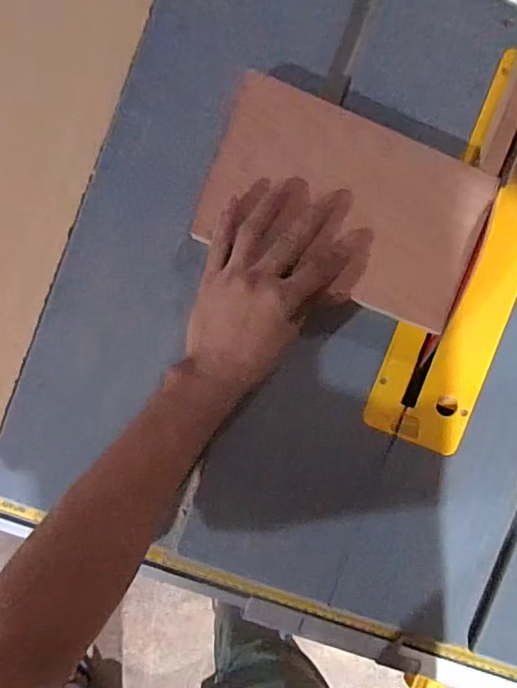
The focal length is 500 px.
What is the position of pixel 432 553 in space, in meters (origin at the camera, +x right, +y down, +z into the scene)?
(0.164, 0.197, 0.445)

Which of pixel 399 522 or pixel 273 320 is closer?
pixel 273 320

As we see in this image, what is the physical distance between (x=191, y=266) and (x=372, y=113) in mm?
207

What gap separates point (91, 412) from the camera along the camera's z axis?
0.445 meters

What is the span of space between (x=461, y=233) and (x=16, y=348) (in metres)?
0.390

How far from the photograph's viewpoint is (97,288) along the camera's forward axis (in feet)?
1.458

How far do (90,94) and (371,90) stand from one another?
23.7cm

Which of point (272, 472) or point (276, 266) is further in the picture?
point (272, 472)

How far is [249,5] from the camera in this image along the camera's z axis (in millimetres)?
453

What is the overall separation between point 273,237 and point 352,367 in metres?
0.133

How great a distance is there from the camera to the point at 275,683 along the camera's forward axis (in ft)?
1.886

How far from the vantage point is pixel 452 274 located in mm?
436

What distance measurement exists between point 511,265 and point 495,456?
0.581 ft

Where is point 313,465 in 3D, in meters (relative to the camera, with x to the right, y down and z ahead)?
(0.051, 0.113, 0.449)

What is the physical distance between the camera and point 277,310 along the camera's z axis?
39.0cm

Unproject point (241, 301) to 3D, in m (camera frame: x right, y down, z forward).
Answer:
(-0.012, -0.031, 0.391)

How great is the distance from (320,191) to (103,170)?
0.181 m

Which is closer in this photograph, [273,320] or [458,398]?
[273,320]

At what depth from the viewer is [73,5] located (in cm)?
44.4

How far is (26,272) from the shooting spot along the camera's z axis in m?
0.437

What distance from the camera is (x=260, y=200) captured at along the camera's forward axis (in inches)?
16.32
